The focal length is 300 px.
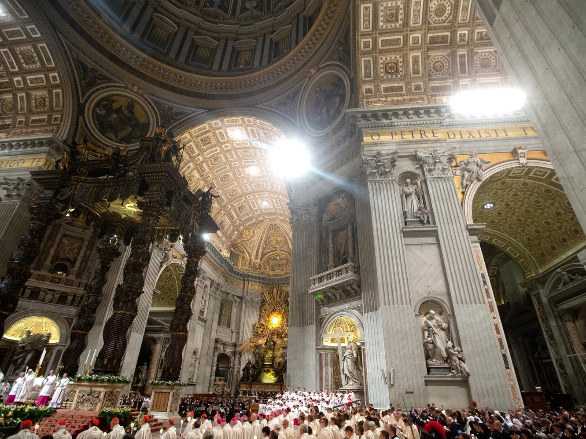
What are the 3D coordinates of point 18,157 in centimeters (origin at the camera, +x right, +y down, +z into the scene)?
(-1238, -281, 1361)

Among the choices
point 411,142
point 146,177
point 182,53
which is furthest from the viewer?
point 182,53

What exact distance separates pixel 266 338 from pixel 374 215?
697 inches

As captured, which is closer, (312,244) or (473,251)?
(473,251)

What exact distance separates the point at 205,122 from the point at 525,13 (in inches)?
664

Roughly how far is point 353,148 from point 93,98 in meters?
13.6

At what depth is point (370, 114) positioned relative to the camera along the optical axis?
37.8ft

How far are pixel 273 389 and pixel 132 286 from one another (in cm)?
1715

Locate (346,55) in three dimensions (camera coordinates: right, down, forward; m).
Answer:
(2.48, -7.54, 13.69)

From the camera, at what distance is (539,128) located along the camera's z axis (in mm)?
3575

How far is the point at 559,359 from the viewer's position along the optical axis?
1143 centimetres

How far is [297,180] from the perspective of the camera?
1430 cm

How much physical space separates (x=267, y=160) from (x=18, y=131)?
42.6ft

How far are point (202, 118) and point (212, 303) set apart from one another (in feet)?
42.6

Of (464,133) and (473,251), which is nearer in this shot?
(473,251)

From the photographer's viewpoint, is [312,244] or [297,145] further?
[297,145]

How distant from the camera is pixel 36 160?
13380 millimetres

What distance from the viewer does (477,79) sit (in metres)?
12.4

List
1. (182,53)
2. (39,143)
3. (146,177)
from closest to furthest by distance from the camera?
(146,177) → (39,143) → (182,53)

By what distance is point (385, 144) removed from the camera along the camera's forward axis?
441 inches

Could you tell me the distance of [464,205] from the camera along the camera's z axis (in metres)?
10.0

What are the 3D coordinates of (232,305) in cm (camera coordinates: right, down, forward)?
(-499, 713, 2469)

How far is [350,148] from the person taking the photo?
1249 centimetres
